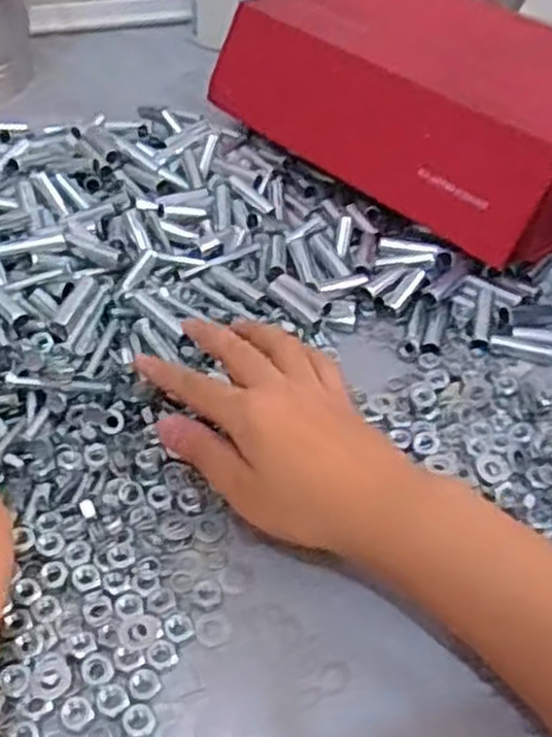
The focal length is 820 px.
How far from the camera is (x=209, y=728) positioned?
321 mm

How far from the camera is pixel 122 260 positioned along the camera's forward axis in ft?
1.586

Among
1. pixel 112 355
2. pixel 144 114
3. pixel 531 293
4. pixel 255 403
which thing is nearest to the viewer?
pixel 255 403

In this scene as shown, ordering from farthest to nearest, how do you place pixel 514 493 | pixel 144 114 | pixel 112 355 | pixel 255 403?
pixel 144 114 → pixel 112 355 → pixel 514 493 → pixel 255 403

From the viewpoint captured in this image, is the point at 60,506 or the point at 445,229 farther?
the point at 445,229

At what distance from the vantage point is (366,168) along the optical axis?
0.583 metres

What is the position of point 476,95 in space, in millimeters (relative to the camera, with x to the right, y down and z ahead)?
(128, -174, 532)

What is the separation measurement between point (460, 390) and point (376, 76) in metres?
0.236

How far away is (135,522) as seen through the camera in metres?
0.387

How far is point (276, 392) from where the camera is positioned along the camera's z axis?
1.239ft

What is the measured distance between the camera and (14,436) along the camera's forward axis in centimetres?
41.4

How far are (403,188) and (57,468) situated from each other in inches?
12.15

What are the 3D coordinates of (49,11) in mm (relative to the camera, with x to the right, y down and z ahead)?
(-229, -359, 826)

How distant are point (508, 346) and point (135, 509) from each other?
0.795 ft

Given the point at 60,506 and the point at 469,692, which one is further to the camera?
the point at 60,506

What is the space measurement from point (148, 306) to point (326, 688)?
23.0 cm

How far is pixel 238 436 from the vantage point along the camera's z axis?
36.6cm

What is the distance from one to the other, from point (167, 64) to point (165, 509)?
1.710 ft

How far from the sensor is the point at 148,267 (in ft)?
1.607

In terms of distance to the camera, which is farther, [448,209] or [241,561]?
[448,209]

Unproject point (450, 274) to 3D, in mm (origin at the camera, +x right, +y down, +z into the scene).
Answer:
(112, -60, 531)

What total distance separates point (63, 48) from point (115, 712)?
664mm

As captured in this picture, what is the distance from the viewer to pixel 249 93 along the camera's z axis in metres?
0.641
